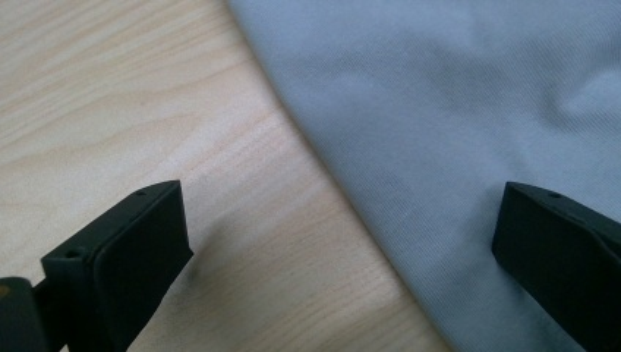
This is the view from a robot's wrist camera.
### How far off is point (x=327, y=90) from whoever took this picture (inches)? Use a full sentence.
Point (x=327, y=90) has a depth from the camera of 4.2 in.

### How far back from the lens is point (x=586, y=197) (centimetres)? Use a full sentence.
The estimated depth of point (x=586, y=197) from the camera is 9.2 cm.

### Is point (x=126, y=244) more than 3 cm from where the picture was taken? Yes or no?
Yes.

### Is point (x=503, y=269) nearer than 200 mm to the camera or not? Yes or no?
Yes.

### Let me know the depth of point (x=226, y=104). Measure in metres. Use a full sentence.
The camera is separated from point (x=226, y=104) by 0.118 m.

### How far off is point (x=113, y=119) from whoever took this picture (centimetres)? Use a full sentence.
Point (x=113, y=119) appears at a camera distance of 11.7 cm.

